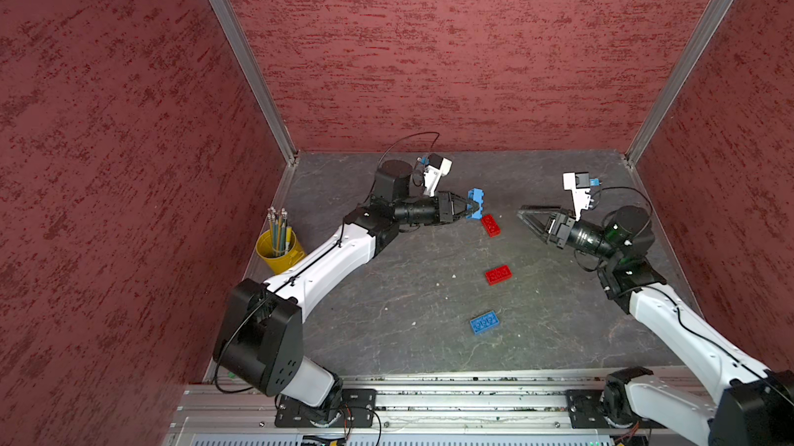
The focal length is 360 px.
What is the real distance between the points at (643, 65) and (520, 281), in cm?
69.5
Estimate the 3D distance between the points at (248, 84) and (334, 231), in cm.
48.4
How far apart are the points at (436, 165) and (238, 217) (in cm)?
59.9
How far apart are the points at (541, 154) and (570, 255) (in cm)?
39.6
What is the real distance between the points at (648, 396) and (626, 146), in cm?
86.6
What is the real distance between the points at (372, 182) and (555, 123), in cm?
62.3
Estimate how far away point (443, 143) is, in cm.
123.2
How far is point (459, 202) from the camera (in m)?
0.75
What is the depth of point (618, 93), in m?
1.08
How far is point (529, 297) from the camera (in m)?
0.92
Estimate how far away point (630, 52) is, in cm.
97.6
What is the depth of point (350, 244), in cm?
56.3
